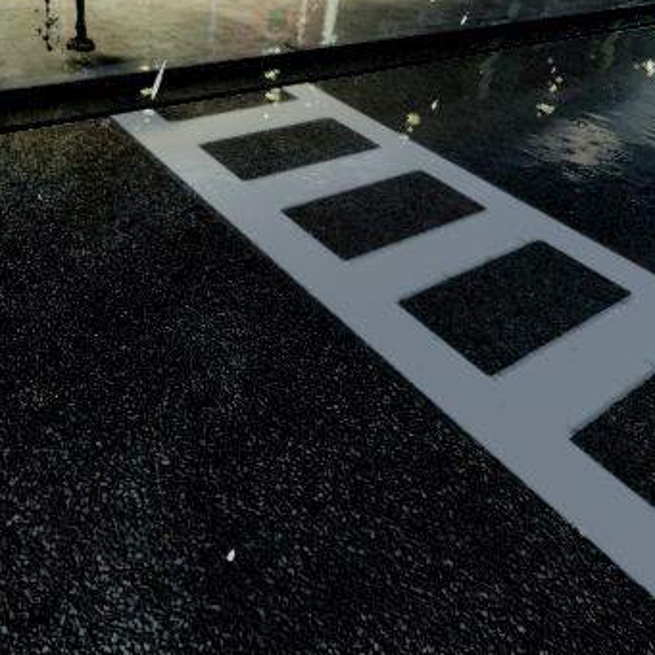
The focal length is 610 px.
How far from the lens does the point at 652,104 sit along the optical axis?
31.0 ft

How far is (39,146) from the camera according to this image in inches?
214

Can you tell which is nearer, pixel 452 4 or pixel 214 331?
pixel 214 331

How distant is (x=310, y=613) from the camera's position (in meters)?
2.95

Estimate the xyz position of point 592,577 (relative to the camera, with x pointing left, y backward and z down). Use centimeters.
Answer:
(-124, -346, 118)

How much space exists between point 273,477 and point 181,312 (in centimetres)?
138

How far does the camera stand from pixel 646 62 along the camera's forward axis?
1119 centimetres

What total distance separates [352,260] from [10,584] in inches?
132

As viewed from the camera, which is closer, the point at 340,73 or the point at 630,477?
the point at 630,477

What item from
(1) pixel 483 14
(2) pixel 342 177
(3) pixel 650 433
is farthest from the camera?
(1) pixel 483 14

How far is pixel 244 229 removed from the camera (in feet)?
16.7

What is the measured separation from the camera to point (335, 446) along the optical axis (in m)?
3.66

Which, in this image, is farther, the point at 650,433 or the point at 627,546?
the point at 650,433

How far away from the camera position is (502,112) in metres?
8.23

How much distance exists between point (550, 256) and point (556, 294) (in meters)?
0.57

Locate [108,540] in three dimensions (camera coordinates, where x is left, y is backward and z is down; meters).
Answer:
(1.06, -2.92, 1.01)

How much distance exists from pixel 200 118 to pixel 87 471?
15.1 feet

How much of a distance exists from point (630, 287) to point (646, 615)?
9.63 feet

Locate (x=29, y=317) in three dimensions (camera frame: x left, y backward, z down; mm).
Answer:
(1976, -3815, -59)

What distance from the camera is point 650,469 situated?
4.09 m

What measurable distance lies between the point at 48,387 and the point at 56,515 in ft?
2.73

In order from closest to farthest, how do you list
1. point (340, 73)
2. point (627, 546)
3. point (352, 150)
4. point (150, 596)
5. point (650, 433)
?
point (150, 596) < point (627, 546) < point (650, 433) < point (352, 150) < point (340, 73)

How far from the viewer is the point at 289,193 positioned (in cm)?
568
